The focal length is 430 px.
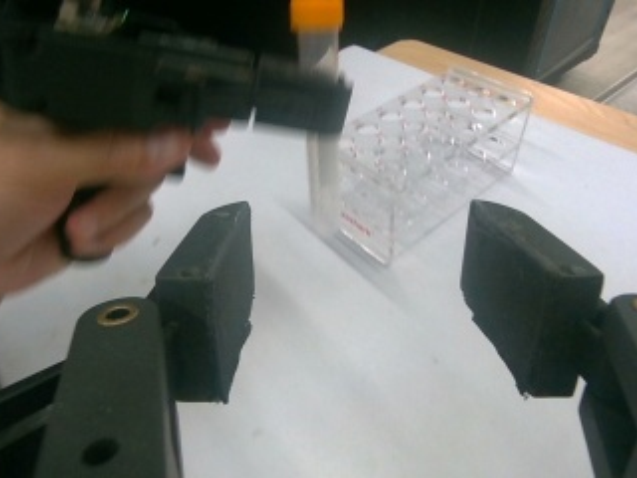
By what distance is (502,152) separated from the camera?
383 mm

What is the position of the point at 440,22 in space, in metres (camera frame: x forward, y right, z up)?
(1.341, 0.384, 0.677)

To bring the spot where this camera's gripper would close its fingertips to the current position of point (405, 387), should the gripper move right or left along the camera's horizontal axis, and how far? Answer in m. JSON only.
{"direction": "right", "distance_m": 0.039}

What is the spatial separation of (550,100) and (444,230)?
27.0 cm

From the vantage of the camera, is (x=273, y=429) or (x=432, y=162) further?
(x=432, y=162)

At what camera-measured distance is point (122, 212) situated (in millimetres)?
201

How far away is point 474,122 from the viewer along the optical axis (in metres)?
0.311

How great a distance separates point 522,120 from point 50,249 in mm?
416

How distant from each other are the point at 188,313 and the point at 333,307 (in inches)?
8.90

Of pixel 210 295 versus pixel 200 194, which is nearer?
pixel 210 295

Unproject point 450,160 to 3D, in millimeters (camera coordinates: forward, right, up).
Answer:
(292, 90, 53)

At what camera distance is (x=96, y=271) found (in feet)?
1.104

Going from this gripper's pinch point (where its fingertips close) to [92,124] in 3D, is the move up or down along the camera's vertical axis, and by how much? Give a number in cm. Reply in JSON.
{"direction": "up", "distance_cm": 4.6}

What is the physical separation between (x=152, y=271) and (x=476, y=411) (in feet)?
0.803

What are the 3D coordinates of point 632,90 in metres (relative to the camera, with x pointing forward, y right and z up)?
(1.725, 1.281, 0.606)

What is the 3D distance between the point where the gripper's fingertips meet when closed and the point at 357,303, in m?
0.189

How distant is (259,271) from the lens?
324mm

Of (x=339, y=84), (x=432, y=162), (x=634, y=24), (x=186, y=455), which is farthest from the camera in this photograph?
(x=634, y=24)

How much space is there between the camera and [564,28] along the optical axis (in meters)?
1.510

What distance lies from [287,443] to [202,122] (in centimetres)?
17.5

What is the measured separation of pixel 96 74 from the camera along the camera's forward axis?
141 millimetres

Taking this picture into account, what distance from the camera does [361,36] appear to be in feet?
4.590

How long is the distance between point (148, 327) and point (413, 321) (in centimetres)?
23.6

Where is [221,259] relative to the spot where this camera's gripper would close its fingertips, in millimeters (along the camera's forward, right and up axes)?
(-32, -29, 3)

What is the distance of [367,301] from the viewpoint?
297mm

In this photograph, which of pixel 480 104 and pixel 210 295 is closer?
pixel 210 295

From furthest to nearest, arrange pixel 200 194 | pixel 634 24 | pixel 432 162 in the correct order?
pixel 634 24 → pixel 200 194 → pixel 432 162
